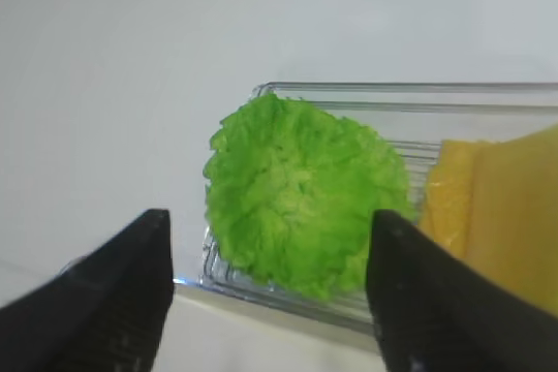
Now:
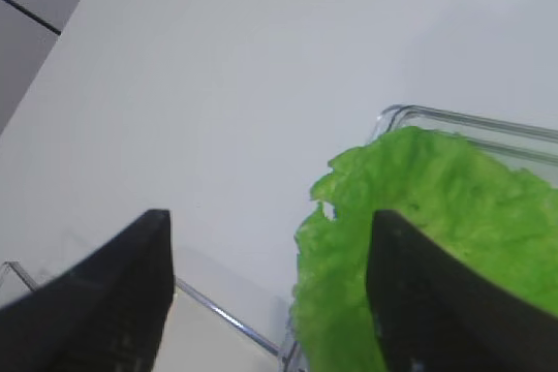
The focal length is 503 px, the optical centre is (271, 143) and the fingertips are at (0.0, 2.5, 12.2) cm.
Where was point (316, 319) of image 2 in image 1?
[223, 221]
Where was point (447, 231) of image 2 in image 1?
[302, 162]
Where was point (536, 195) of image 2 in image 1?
[353, 131]
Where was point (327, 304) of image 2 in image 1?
[229, 211]
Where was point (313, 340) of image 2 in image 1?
[222, 234]
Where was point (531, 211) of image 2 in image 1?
[350, 141]
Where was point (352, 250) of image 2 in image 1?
[242, 175]
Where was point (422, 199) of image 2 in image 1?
[283, 142]
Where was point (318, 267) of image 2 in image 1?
[220, 185]
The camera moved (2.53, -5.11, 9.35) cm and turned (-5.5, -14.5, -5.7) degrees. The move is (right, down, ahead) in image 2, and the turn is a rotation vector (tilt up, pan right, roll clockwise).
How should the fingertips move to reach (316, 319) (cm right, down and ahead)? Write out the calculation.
Same point in image 1: (223, 221)
Lens distortion: small
Corrected for the turn = (223, 221) rotated by (5.5, 14.5, 5.7) degrees = (346, 174)
Parallax in y = 174 - 319 = -145 px
Pixels from centre = 174 - 143 = 31 px
Depth = (focal length · move down - pixels from centre · move ahead) / parallax = (503 · (-5.11) - 31 · 9.35) / (-145) = (-2570.33 - 289.85) / (-145) = -2860.18 / (-145) = 19.7 cm
Right of the camera = (x - centre x) · depth / focal length = (316 - 271) · 19.7 / 503 = 1.8 cm
Down from the camera = (y - centre y) · depth / focal length = (319 - 143) · 19.7 / 503 = 6.9 cm
Offset = (right, down, depth) - fingertips = (1.8, 6.9, 19.7) - (0.0, 2.5, 12.2) = (1.8, 4.4, 7.5) cm
Would the fingertips close on that exact spot? no
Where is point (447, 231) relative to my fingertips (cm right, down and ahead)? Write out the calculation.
Same point in image 1: (302, 162)
Lens distortion: small
Corrected for the turn = (302, 162) rotated by (5.5, 14.5, 5.7) degrees = (435, 123)
Parallax in y = 123 - 231 = -108 px
Pixels from centre = 123 - 143 = -20 px
Depth = (focal length · move down - pixels from centre · move ahead) / parallax = (503 · (-5.11) - (-20) · 9.35) / (-108) = (-2570.33 - (-187)) / (-108) = -2383.33 / (-108) = 22.1 cm
Right of the camera = (x - centre x) · depth / focal length = (447 - 271) · 22.1 / 503 = 7.7 cm
Down from the camera = (y - centre y) · depth / focal length = (231 - 143) · 22.1 / 503 = 3.9 cm
Offset = (right, down, depth) - fingertips = (7.7, 3.9, 22.1) - (0.0, 2.5, 12.2) = (7.7, 1.4, 9.9) cm
Would the fingertips close on that exact spot? no
